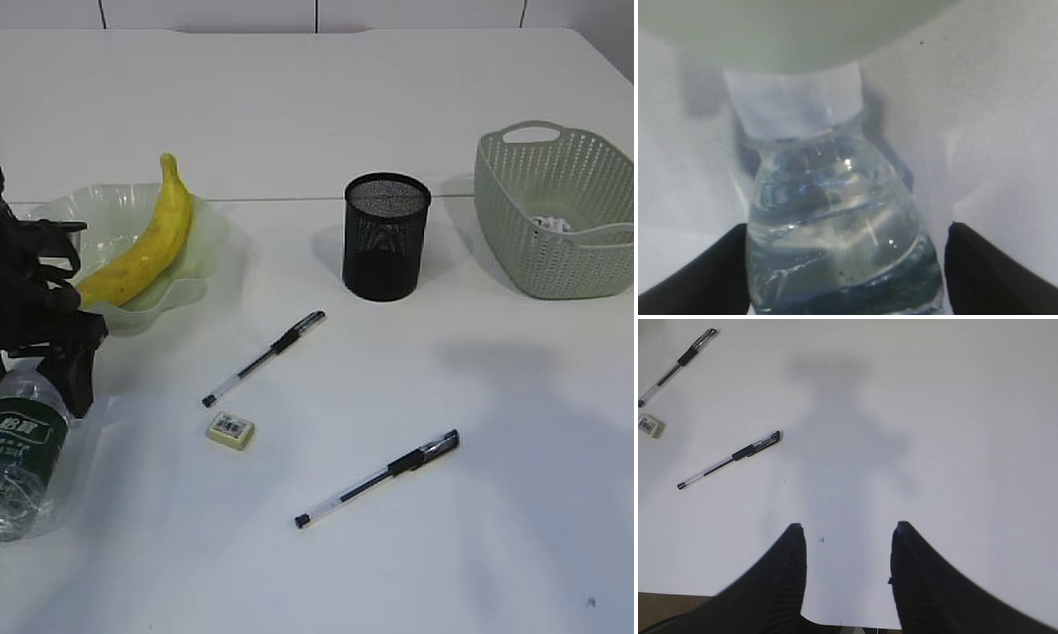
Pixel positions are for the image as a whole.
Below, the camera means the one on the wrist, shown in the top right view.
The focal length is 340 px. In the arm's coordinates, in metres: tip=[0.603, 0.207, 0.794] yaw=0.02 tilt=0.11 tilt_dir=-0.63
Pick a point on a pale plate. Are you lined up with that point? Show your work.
Pale plate: pixel (794, 28)
Going straight down, the gripper lands at: (846, 215)
Gap right in the picture ≈ -0.017 m
Gap up in the picture ≈ 0.070 m
Picture right, in the arm's axes = (cos(yaw), sin(yaw)) = (cos(0.02), sin(0.02)) = (1.000, 0.020)
Picture up, in the arm's axes = (-sin(yaw), cos(yaw)) = (-0.020, 1.000)
Move = gap right · picture right + gap up · picture up = -0.017 · (1.000, 0.020) + 0.070 · (-0.020, 1.000) = (-0.018, 0.070) m
Target = tip + move = (0.603, 0.207) + (-0.018, 0.070) = (0.585, 0.277) m
Length of the move = √((-0.018)² + 0.070²) = 0.072 m
Lined up (within 0.02 m)? 0.072 ≥ 0.02, so no
